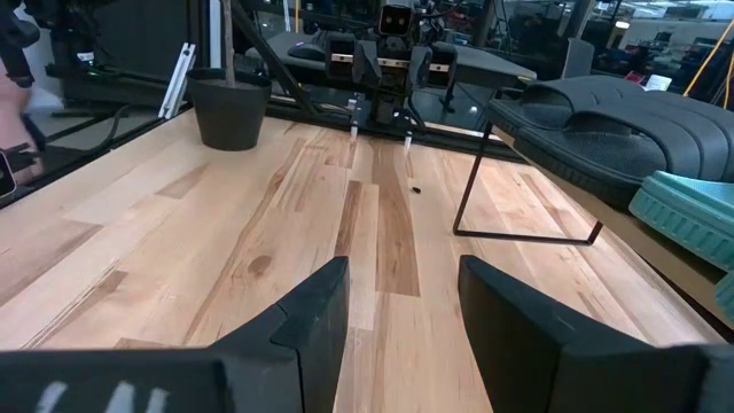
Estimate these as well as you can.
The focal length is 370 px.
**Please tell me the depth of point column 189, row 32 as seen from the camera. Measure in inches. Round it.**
26

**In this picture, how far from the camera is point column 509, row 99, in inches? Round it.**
15

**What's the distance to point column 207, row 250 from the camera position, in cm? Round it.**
35

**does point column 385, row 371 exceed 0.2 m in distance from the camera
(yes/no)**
yes

